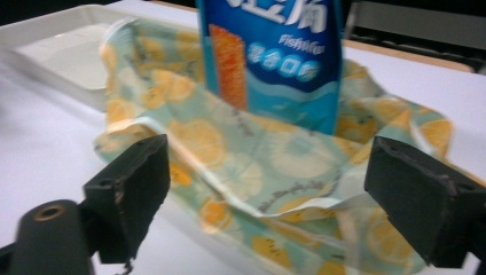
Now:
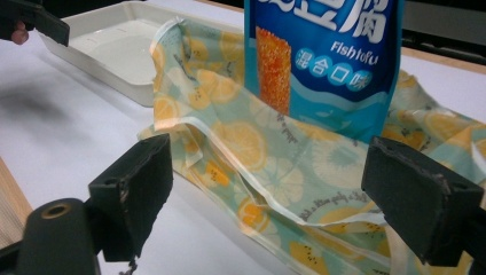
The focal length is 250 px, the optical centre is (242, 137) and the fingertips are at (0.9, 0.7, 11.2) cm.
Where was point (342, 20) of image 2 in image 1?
[287, 12]
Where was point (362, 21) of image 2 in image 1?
[304, 13]
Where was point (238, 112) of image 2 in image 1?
[195, 110]
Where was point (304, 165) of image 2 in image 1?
[261, 158]
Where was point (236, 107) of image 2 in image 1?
[193, 105]
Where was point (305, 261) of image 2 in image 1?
[267, 254]
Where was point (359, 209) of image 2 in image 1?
[313, 195]
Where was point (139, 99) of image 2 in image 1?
[97, 104]
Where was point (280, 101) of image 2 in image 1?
[238, 97]
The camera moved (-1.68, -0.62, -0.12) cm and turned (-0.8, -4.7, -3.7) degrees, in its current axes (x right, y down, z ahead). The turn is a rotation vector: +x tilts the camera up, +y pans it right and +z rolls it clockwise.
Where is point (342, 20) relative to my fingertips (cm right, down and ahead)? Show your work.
In image 1: (287, 12)
Lens distortion: small
Corrected for the turn = (287, 12) rotated by (0.8, 4.7, 3.7) degrees = (317, 9)
Shift in x = 317 − 342 = -25 px
Pixels from centre = 317 − 242 = 75 px
Depth = (focal length × move right − pixels from centre × move ahead) ÷ shift = (250 × (-1.68) − 75 × (-0.12)) ÷ (-25) = (-420 − (-9)) ÷ (-25) = -411 ÷ (-25) = 16.4 cm
Right of the camera = (x − centre x) × depth ÷ focal length = (342 − 242) × 16.4 ÷ 250 = 6.6 cm
Down from the camera = (y − centre y) × depth ÷ focal length = (20 − 137) × 16.4 ÷ 250 = -7.7 cm
From the fingertips = (right, down, depth) − fingertips = (6.6, -7.7, 16.4) − (0.9, 0.7, 11.2) = (5.7, -8.4, 5.2) cm
Would the fingertips close on that exact spot? no
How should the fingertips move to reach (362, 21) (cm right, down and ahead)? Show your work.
In image 1: (304, 13)
Lens distortion: small
Corrected for the turn = (304, 13) rotated by (0.8, 4.7, 3.7) degrees = (335, 10)
Shift in x = 335 − 362 = -27 px
Pixels from centre = 335 − 242 = 93 px
Depth = (focal length × move right − pixels from centre × move ahead) ÷ shift = (250 × (-1.68) − 93 × (-0.12)) ÷ (-27) = (-420 − (-11.16)) ÷ (-27) = -408.84 ÷ (-27) = 15.1 cm
Right of the camera = (x − centre x) × depth ÷ focal length = (362 − 242) × 15.1 ÷ 250 = 7.2 cm
Down from the camera = (y − centre y) × depth ÷ focal length = (21 − 137) × 15.1 ÷ 250 = -7.0 cm
From the fingertips = (right, down, depth) − fingertips = (7.2, -7.0, 15.1) − (0.9, 0.7, 11.2) = (6.3, -7.7, 3.9) cm
Would the fingertips close on that exact spot? no
